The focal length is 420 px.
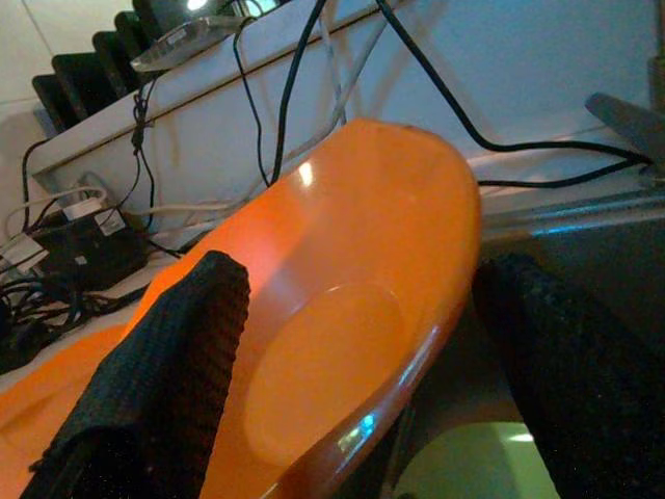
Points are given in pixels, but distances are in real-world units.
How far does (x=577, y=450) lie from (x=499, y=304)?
0.095 ft

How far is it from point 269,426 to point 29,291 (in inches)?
22.97

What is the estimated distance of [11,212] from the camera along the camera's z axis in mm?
686

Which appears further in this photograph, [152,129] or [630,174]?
[152,129]

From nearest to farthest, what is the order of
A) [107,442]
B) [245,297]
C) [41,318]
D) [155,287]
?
[107,442] → [245,297] → [155,287] → [41,318]

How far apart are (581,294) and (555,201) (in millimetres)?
323

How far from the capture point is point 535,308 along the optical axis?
0.07 metres

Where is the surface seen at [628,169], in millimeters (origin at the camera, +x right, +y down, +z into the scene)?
(247, -62, 347)

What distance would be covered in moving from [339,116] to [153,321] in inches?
13.94

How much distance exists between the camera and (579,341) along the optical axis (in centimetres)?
6.4

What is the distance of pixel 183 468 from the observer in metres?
0.06

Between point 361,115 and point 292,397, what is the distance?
32.8 cm

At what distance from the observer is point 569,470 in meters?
0.07

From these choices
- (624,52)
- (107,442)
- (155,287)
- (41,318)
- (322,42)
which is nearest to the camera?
(107,442)

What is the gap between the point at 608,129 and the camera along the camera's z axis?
0.35 metres

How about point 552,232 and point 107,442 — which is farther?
point 552,232

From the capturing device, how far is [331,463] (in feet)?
0.27

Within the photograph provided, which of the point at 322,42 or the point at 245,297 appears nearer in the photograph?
the point at 245,297

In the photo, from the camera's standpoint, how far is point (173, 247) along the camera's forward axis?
663 mm

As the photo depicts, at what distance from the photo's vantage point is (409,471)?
32.3 centimetres

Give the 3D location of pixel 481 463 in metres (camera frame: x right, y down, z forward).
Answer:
(0.109, 0.159, 0.303)

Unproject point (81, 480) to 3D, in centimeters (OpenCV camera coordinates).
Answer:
(-3.1, 2.9, 5.1)

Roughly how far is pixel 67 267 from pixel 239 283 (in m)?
0.66
